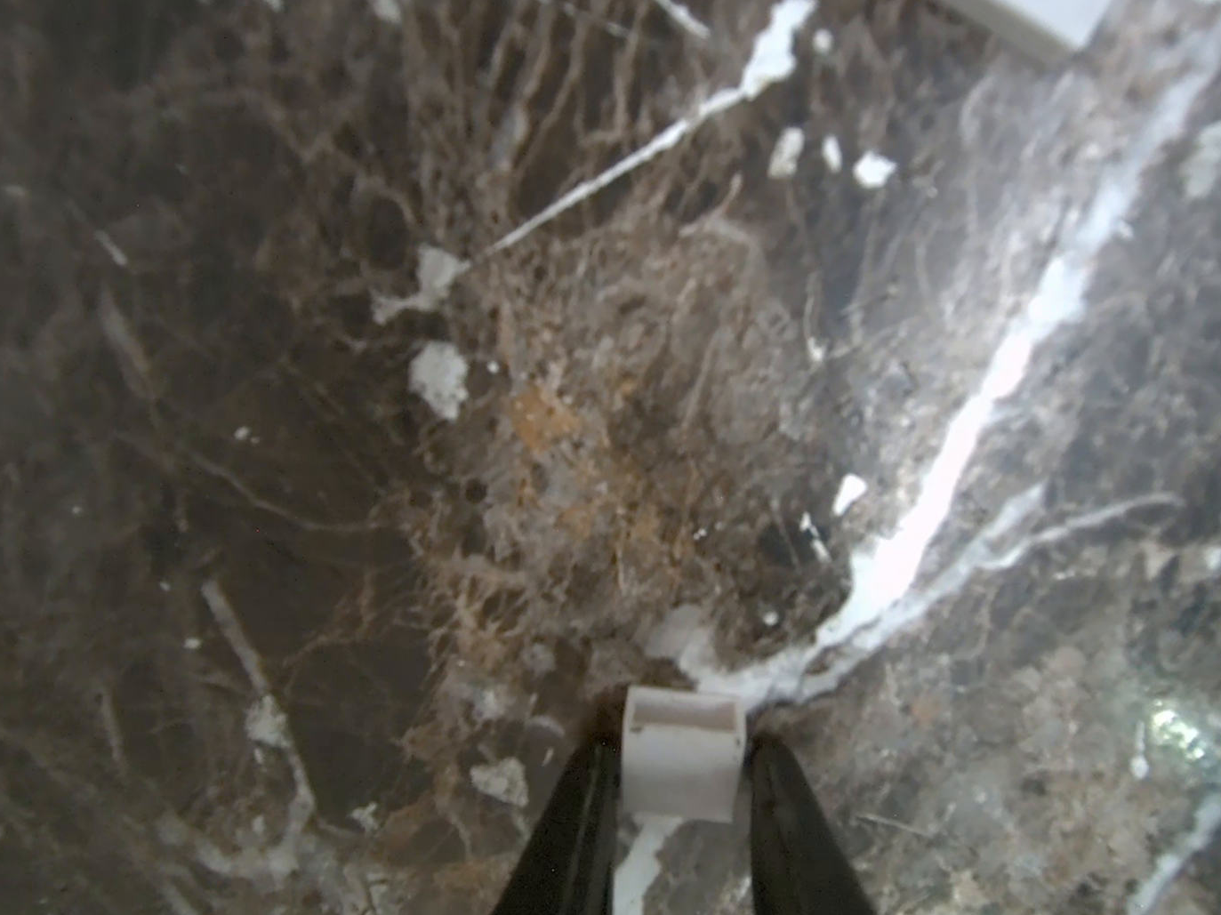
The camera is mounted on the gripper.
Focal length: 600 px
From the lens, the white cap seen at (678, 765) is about 93 mm away.
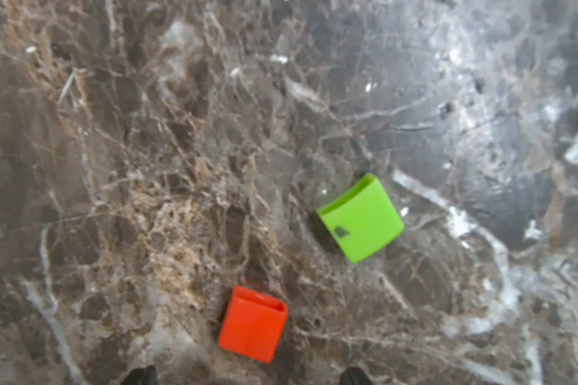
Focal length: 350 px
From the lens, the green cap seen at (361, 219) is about 97 mm away.
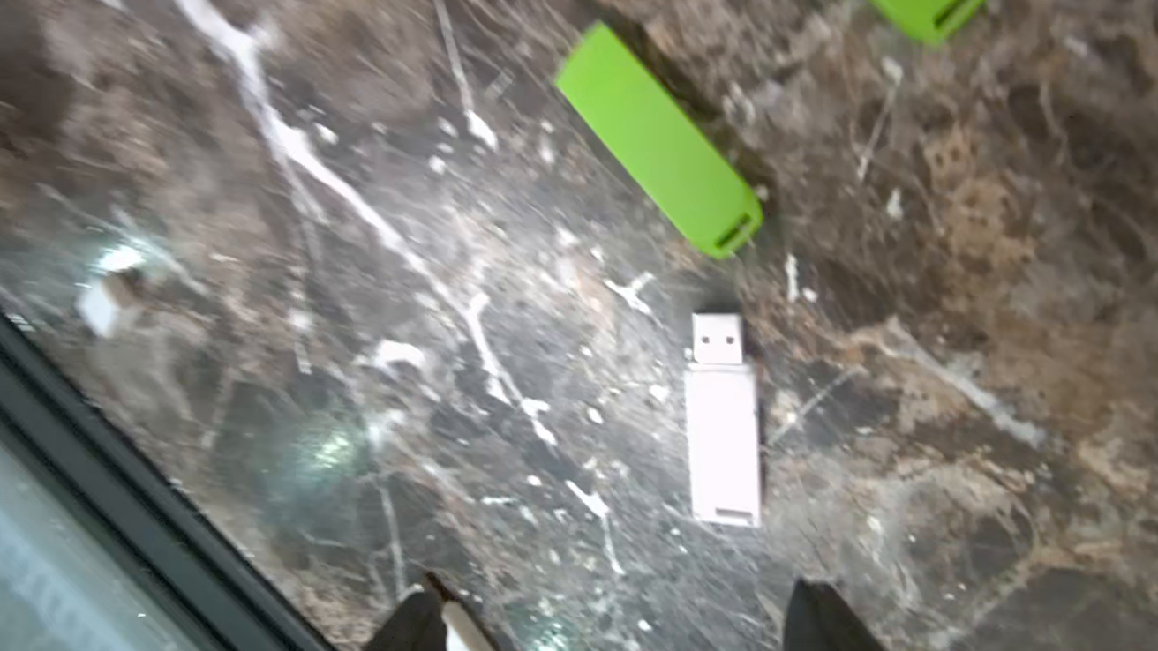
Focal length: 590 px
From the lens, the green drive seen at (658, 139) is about 138 mm away.
